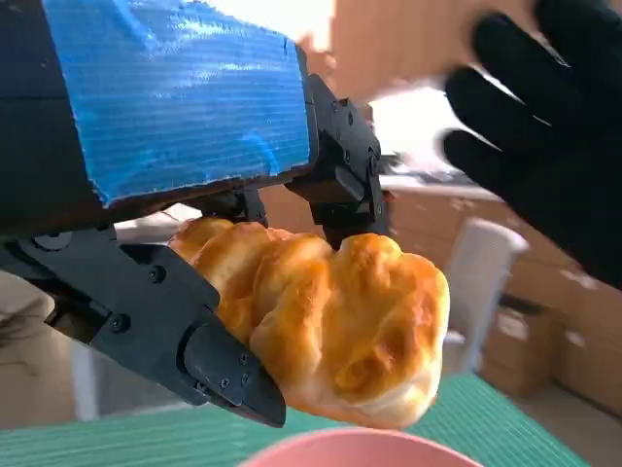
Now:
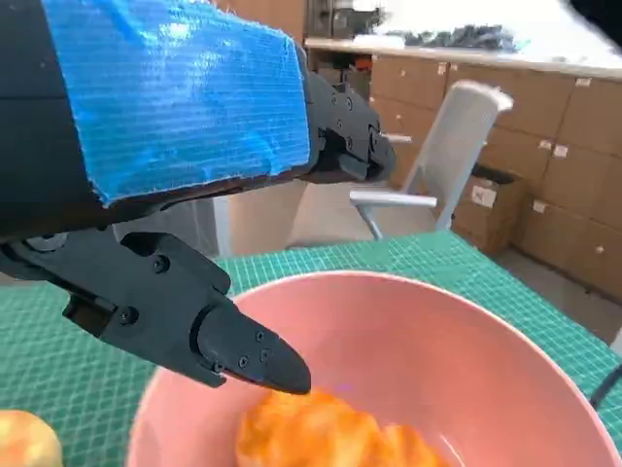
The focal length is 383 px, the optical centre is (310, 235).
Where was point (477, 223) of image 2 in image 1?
[510, 356]
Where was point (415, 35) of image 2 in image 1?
[432, 175]
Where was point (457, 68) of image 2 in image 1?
[471, 204]
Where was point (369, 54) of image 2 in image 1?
[390, 191]
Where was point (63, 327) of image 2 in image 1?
out of view
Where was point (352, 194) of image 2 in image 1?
hidden
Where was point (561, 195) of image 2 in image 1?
[597, 327]
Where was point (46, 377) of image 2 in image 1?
out of view
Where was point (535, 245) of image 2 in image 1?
[580, 382]
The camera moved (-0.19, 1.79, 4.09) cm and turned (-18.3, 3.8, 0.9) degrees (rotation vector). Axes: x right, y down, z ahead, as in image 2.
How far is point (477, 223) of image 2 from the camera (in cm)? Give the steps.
Match in image 1: (510, 356)
Lens distortion: small
Without the rotation = (510, 356) rotated by (18.3, -3.8, -0.9) degrees = (471, 225)
Disparity in x = 471 - 477 = -6 px, too small to triangulate
Depth by eye ≈ 177.4 cm
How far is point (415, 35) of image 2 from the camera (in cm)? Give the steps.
Match in image 1: (432, 175)
Lens distortion: small
Without the rotation = (432, 175) rotated by (18.3, -3.8, -0.9) degrees = (414, 39)
Disparity in y = 39 - 35 = 4 px, too small to triangulate
Depth by eye ≈ 256.0 cm
